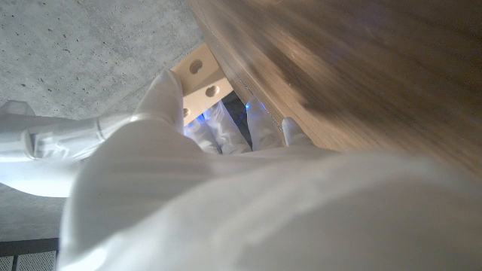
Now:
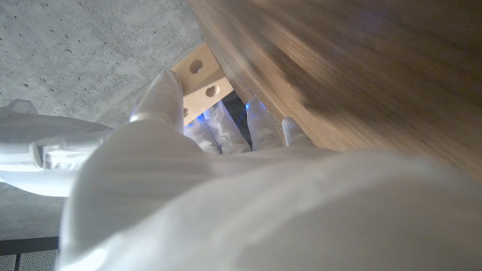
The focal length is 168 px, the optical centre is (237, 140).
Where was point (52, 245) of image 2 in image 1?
[50, 246]
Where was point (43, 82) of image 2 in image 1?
[40, 82]
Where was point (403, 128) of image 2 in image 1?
[411, 128]
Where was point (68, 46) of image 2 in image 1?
[66, 45]
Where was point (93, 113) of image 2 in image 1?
[92, 113]
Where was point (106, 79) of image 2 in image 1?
[105, 79]
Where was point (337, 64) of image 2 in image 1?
[341, 61]
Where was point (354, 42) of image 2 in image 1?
[360, 37]
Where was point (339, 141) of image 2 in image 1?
[341, 142]
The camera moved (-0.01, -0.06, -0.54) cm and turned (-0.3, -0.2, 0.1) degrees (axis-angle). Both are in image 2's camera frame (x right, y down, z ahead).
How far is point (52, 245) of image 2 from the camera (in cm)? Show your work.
Match in image 1: (50, 246)
Lens distortion: small, but non-square pixels can throw off triangulation
Depth by eye ≈ 106.4 cm
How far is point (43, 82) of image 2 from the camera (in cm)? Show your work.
Match in image 1: (40, 82)
Lens distortion: small, but non-square pixels can throw off triangulation
Depth by eye ≈ 56.2 cm
